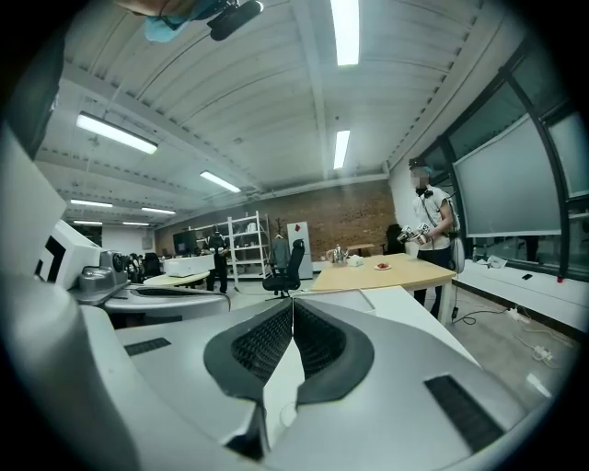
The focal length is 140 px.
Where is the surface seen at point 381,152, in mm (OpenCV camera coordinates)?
(2082, -1908, 2730)

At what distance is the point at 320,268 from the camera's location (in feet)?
12.969

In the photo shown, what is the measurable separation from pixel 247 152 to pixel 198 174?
1.421 meters

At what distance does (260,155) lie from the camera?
2.622 metres

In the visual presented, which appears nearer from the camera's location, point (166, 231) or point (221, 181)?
point (221, 181)

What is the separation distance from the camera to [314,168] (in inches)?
136.90

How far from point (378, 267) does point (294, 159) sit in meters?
2.787

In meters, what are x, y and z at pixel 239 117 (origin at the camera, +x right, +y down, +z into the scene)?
(-0.768, -1.617, 1.550)

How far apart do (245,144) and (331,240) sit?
3.201 m

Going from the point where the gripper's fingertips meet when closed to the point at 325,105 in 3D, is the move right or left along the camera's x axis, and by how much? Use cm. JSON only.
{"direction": "right", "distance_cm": 44.2}

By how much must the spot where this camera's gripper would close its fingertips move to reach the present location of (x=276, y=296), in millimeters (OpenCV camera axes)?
(-331, 1182, 2384)

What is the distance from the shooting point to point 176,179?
106.97 inches

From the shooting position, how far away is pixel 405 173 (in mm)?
2640

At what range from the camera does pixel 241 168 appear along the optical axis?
297.7cm

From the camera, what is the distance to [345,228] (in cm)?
384.5

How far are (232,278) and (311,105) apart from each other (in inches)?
184.89

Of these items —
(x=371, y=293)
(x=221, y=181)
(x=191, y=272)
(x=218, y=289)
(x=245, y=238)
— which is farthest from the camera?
(x=245, y=238)

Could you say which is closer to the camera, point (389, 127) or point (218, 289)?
point (389, 127)

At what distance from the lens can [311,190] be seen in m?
4.099

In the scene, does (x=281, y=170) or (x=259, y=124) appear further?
(x=281, y=170)

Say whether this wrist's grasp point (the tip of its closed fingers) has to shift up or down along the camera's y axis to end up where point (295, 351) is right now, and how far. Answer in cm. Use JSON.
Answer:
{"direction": "down", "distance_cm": 31.6}

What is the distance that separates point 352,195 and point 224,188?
3870mm

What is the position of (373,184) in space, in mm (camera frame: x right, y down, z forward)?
(2337, -1411, 3676)

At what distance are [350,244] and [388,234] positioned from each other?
1.118 meters

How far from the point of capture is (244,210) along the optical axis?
4567 mm

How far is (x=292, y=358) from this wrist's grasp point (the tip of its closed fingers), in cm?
38.1

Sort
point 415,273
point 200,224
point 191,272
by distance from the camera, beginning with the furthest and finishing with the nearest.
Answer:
1. point 200,224
2. point 191,272
3. point 415,273
